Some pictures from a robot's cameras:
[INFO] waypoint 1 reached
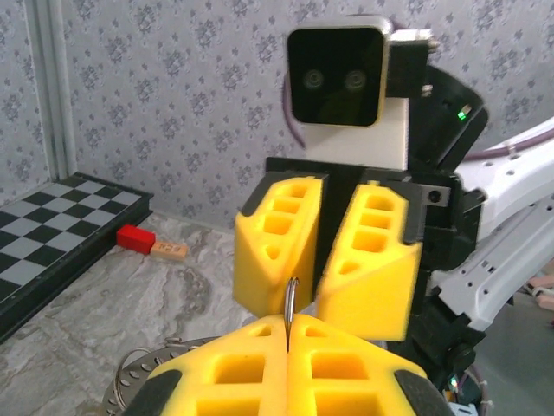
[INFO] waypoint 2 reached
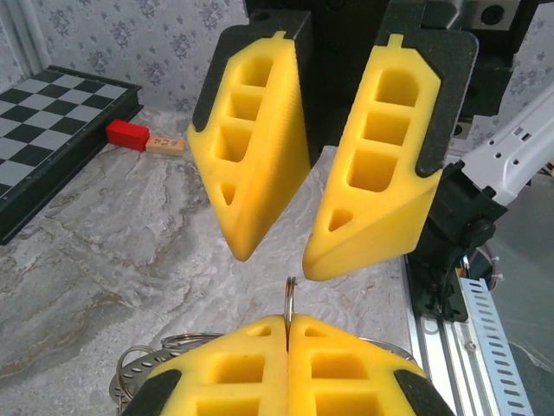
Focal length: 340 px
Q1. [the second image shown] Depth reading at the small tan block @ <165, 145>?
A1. 56.3 cm

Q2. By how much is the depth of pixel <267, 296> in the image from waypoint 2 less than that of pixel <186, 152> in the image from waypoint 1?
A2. 32.2 cm

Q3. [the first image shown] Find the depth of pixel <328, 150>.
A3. 16.5 cm

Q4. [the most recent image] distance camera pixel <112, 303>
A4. 37.7 cm

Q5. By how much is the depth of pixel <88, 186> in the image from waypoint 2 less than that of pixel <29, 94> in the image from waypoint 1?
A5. 17.2 cm

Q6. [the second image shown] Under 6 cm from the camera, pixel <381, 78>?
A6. no

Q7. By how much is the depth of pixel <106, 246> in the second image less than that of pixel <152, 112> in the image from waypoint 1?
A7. 27.7 cm

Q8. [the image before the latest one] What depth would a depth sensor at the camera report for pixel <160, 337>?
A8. 47.0 cm

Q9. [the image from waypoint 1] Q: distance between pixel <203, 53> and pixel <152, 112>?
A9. 16.7 cm

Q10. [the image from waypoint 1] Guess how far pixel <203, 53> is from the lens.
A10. 63.7 cm

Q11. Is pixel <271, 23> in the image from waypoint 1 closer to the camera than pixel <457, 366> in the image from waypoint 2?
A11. no

